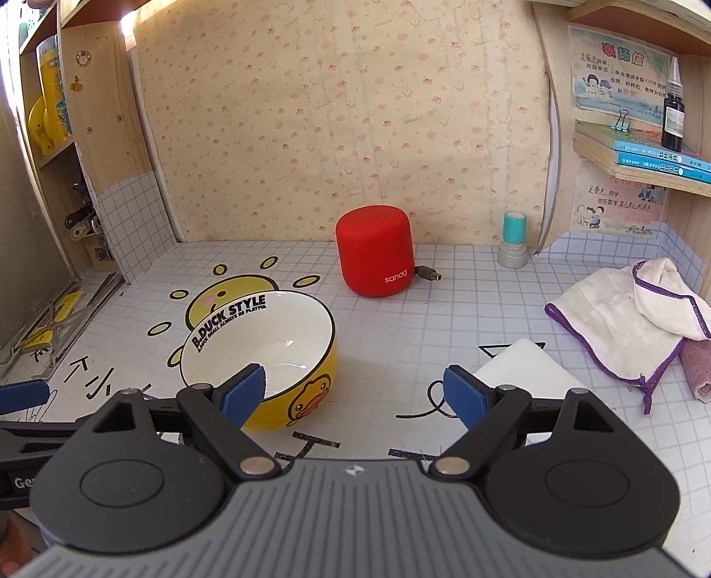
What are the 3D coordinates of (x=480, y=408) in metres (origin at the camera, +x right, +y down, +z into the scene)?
(0.038, 0.037, 0.093)

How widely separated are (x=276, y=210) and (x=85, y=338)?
35.1 centimetres

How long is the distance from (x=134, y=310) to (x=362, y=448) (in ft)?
1.237

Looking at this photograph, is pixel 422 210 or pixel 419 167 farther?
pixel 422 210

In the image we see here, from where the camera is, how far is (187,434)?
0.080 meters

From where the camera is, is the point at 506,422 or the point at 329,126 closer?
the point at 506,422

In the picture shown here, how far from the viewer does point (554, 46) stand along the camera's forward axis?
0.766 feet

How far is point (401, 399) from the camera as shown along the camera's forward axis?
9.73 inches

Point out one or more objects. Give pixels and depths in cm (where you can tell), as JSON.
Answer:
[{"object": "bowl", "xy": [262, 355]}, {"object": "teal-topped stamp", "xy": [514, 240], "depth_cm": 35.7}, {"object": "red cylindrical speaker", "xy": [377, 250], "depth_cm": 32.4}]

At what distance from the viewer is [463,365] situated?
0.266 meters

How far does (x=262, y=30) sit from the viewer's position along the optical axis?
1.038ft

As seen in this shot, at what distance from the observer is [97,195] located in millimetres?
378

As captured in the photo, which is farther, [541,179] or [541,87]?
[541,179]

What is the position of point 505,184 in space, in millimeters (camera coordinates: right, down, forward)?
(185, -131, 367)

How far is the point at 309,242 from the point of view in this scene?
0.492 meters

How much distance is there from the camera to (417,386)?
25.6 cm

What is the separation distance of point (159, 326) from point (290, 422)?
0.856ft

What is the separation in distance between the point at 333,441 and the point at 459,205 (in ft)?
1.054
